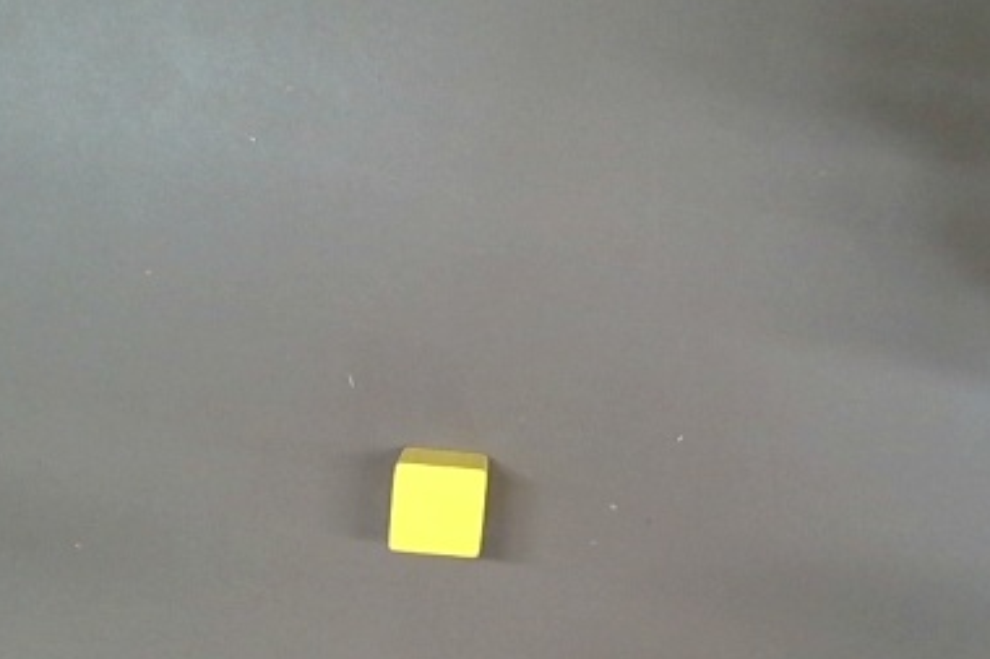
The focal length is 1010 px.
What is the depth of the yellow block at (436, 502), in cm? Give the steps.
True size ≈ 4.9 cm
Endpoints: (391, 498), (482, 506)
Apparent size = √((482 - 391)² + (506 - 498)²) = 91 px
Depth = focal length · true size / apparent size = 1010 · 4.9 / 91 = 54.4 cm
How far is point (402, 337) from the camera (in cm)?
57.7
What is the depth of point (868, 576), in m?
0.597
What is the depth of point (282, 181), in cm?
56.2
